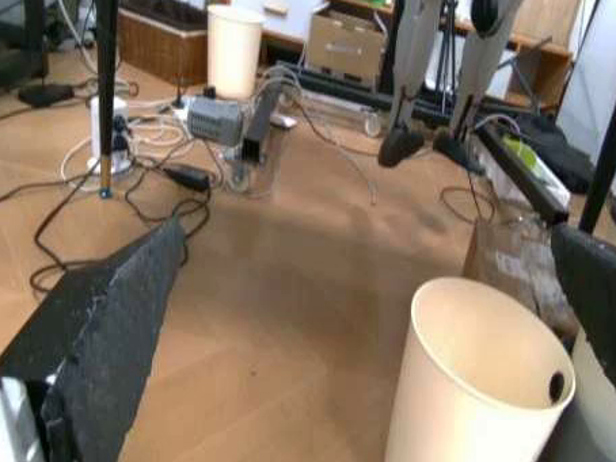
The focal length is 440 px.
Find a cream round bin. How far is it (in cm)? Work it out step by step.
Position in the image: (482, 408)
Edge pixels: (396, 392), (555, 421)
Size in the image = √((555 − 396)² + (421 − 392)²) = 162 px
True size ≈ 20.2 cm
Depth = focal length × true size ÷ size in the image = 440 × 20.2 ÷ 162 = 54.9 cm
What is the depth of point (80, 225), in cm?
105.6
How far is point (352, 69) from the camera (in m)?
2.119
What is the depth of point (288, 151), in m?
1.669
